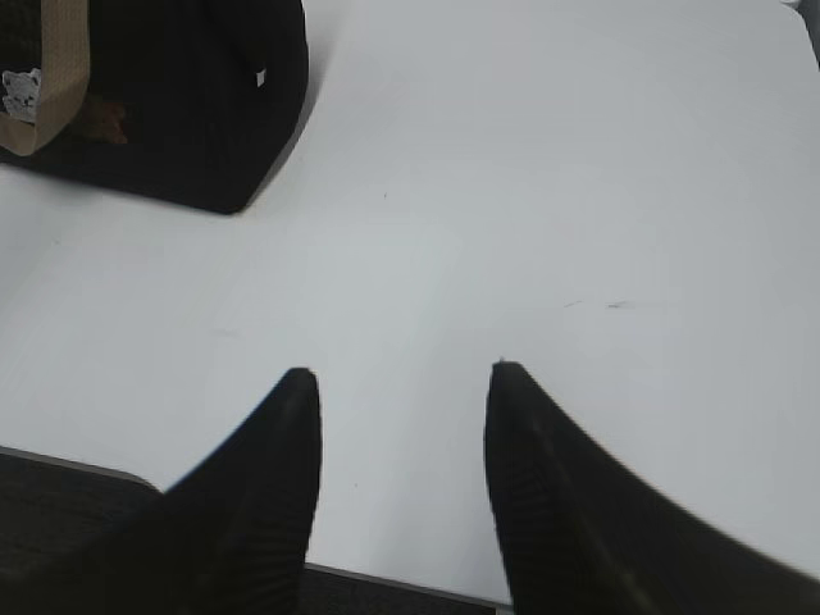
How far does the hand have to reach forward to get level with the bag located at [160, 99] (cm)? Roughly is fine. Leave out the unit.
26
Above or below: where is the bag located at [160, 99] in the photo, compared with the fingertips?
Above.
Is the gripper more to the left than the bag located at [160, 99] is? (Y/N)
N.
